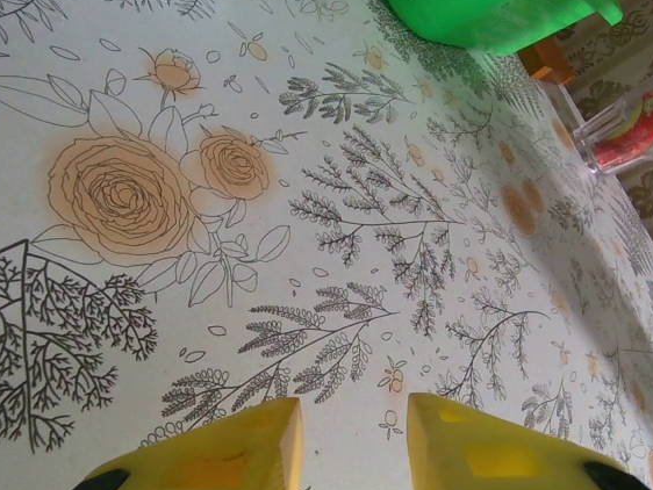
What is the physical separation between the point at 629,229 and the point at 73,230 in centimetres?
55.2

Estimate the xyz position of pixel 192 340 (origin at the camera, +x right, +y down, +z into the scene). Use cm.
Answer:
(-3.7, 2.6, 12.6)

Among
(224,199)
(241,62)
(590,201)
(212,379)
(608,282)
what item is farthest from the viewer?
(590,201)

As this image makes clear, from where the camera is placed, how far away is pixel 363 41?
263 mm

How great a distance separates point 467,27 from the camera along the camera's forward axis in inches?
11.95

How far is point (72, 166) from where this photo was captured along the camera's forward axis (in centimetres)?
12.5

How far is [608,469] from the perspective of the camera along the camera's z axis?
0.060 meters

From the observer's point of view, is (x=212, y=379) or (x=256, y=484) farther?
(x=212, y=379)

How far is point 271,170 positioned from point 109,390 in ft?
0.311

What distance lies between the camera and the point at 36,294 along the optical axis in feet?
0.351

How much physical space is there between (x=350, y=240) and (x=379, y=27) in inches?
6.73

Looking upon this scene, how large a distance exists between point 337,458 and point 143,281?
78 millimetres

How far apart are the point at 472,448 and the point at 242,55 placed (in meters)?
0.173

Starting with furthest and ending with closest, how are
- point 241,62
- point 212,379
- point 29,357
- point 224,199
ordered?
point 241,62 → point 224,199 → point 212,379 → point 29,357

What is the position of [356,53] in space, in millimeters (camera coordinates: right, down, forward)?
(17, -106, 251)

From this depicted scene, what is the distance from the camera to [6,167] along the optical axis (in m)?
0.115

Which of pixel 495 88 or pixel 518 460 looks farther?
pixel 495 88

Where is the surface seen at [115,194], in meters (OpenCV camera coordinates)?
(-0.059, -0.014, 0.129)

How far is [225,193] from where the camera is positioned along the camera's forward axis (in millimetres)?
154

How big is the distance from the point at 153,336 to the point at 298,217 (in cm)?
7.0

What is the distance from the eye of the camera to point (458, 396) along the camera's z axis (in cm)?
18.7

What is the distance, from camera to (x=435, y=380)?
18.2cm

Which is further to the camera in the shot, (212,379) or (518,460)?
(212,379)
